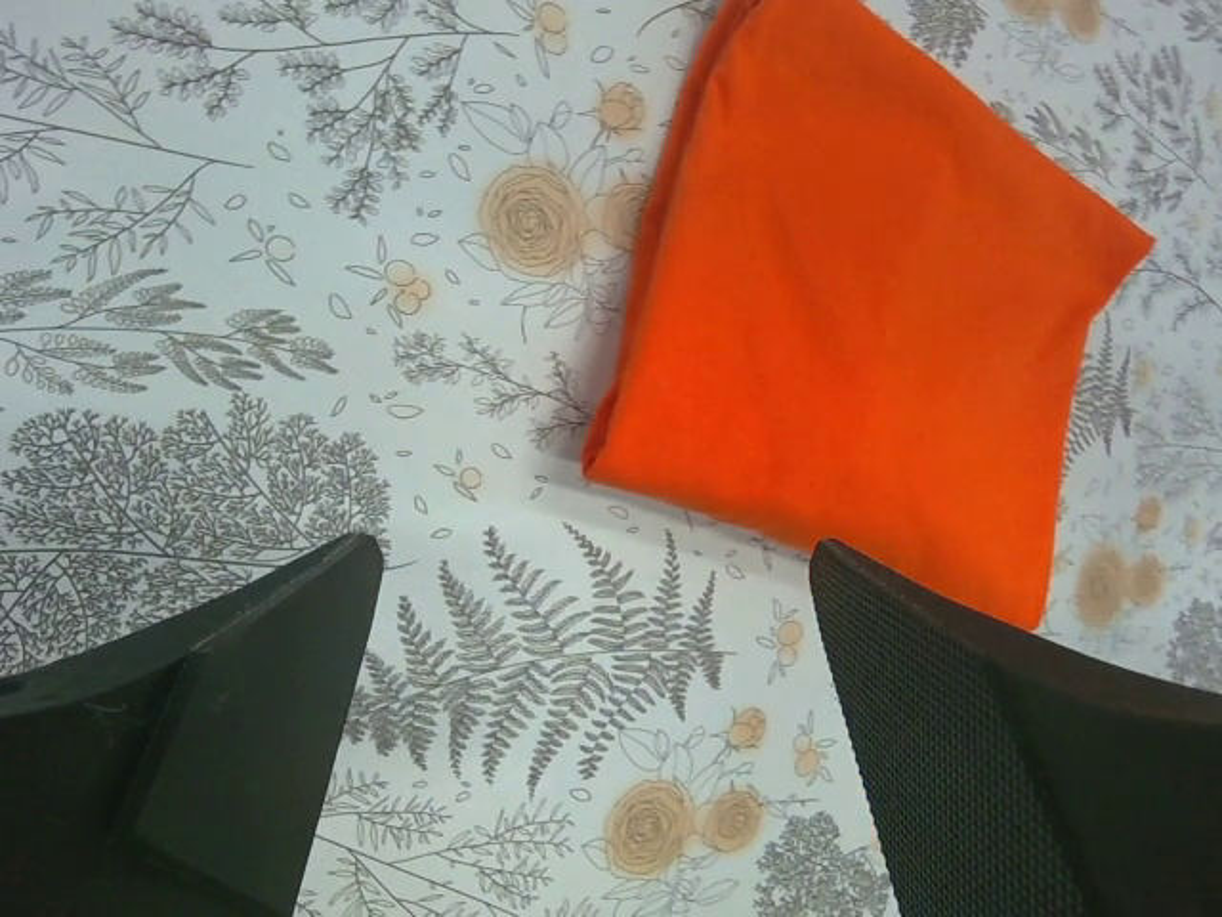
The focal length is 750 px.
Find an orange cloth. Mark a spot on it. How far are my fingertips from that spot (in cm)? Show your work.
Where the fingertips would meet: pixel (589, 556), depth ≈ 14.9 cm
Orange cloth: pixel (871, 277), depth ≈ 28.9 cm
Ahead = object depth - fingertip depth = 28.9 - 14.9 = 14.0 cm
Right of the fingertips ≈ 10.8 cm
Down from the fingertips ≈ -9.1 cm
Straight-line distance = √(ahead² + right² + down²) = √(14.0² + 10.8² + (-9.1)²) = 19.9 cm
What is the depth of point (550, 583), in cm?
27.4
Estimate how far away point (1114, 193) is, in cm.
39.2
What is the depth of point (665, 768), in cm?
29.9
